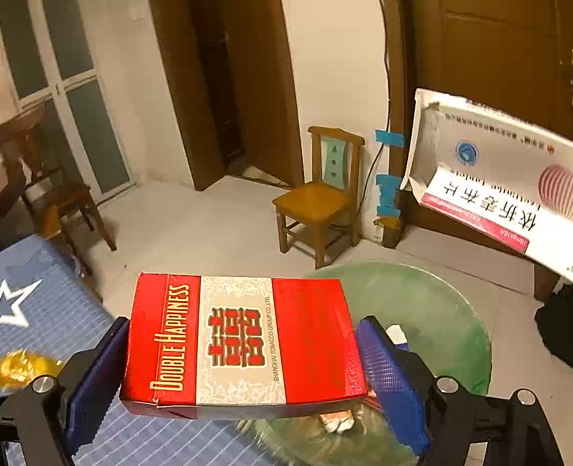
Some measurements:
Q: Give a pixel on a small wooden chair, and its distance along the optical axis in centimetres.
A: column 323, row 198, 128.7 centimeters
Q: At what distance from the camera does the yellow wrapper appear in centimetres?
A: 20.5 centimeters
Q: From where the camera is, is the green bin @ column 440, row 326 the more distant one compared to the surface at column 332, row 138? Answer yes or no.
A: No
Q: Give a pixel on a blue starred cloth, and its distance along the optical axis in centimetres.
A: column 7, row 321, 29.2 centimeters
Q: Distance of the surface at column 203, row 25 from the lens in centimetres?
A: 165.4 centimeters
